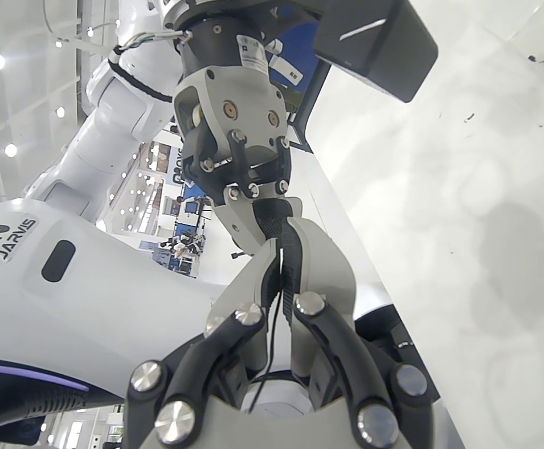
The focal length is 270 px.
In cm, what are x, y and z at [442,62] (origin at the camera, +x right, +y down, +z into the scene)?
(21.6, -20.4, 33.6)

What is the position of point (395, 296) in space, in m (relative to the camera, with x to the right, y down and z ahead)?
(0.151, 0.085, 0.320)

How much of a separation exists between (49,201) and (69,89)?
5814mm

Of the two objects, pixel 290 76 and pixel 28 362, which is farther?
pixel 28 362

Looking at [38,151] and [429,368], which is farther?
[38,151]

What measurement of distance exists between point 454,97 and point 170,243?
5.165 m

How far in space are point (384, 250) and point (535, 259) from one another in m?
0.164

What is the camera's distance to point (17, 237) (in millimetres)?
316

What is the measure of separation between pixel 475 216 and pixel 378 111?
258 millimetres

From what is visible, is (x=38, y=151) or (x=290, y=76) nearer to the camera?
(x=290, y=76)

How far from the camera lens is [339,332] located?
7.5cm

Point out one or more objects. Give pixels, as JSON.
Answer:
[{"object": "zip tie", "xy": [274, 328]}]

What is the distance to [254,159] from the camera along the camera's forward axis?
0.623 feet

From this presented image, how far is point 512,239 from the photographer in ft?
0.717

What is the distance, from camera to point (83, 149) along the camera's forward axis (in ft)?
1.331

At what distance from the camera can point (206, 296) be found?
460mm

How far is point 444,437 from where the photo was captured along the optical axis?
53.0cm

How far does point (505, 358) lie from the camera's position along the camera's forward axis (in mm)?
200
